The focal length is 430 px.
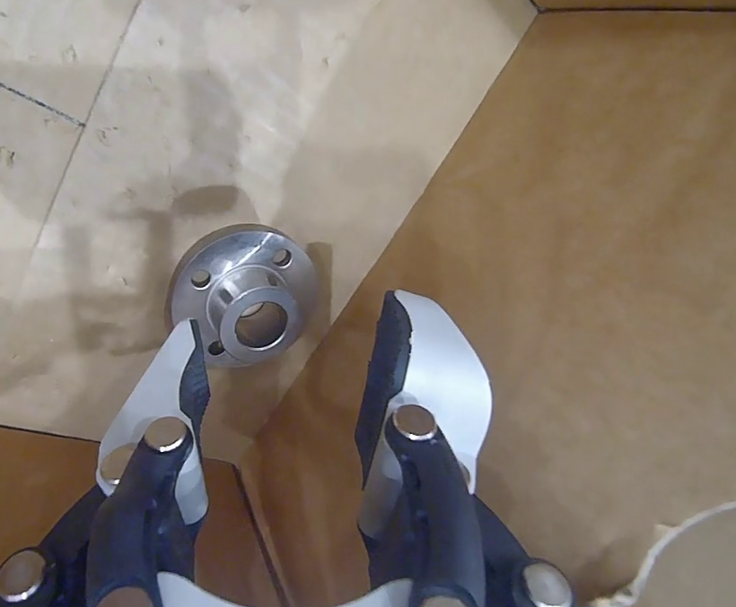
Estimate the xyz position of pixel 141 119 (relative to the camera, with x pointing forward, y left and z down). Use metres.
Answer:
(0.118, 0.066, -0.053)

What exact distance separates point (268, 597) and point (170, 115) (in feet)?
0.553

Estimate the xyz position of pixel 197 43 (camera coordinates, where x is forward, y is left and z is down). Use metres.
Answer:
(0.117, 0.048, -0.073)

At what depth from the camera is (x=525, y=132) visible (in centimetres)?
15.6

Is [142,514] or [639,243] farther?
[639,243]

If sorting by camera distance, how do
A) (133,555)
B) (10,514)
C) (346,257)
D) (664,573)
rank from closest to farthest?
(133,555) → (664,573) → (10,514) → (346,257)

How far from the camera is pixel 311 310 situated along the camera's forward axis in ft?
0.563

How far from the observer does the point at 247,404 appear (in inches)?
7.35

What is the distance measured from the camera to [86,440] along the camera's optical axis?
0.498 feet

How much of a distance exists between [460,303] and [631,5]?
0.100m

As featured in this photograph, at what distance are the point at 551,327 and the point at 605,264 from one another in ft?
0.069

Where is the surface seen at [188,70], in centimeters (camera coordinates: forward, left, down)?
(11.9, 5.2, -6.6)

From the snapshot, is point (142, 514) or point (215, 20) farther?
point (215, 20)

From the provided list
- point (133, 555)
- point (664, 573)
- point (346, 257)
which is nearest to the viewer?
point (133, 555)

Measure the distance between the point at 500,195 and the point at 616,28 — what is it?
5.8 centimetres

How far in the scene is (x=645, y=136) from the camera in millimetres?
125

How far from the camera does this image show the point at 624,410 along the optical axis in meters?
0.108

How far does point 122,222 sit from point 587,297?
0.137 metres

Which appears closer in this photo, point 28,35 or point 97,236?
point 28,35

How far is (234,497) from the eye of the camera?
0.178 m

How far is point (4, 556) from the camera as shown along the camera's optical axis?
101 mm

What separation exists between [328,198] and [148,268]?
6.9 centimetres

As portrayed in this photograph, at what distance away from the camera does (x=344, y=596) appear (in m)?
0.138
